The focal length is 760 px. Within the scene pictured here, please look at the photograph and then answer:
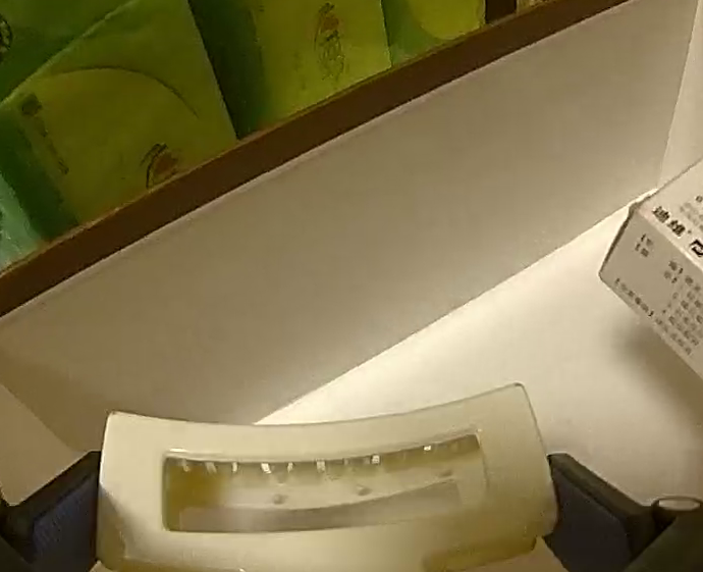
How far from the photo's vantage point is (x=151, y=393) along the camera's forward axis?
0.692 ft

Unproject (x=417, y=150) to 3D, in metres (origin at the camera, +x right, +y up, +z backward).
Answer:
(0.017, 0.036, -0.199)

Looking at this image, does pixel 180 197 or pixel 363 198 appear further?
pixel 363 198

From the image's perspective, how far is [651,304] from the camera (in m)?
0.165

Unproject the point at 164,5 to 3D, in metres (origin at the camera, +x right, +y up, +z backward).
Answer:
(-0.053, 0.079, -0.201)

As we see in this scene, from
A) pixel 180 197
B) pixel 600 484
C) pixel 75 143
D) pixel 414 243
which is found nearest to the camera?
pixel 600 484

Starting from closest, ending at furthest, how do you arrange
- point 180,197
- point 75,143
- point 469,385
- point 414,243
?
point 180,197 < point 75,143 < point 414,243 < point 469,385

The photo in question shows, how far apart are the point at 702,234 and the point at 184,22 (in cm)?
15.2

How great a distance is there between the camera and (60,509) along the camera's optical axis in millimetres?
114

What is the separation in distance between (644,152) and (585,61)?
0.236 ft

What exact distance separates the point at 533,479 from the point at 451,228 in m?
0.111

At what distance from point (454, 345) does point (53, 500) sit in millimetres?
173

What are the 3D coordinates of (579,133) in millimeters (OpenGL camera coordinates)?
(73, 49, -235)

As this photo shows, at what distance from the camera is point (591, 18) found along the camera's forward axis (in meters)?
0.199

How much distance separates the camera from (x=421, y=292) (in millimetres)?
250

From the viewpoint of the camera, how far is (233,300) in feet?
0.661

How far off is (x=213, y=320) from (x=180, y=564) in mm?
87

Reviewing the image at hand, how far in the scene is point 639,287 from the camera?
167mm

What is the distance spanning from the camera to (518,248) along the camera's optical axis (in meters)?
0.264

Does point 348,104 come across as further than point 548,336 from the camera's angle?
No

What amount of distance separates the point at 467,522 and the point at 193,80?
0.157 m

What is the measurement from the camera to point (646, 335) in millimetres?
259
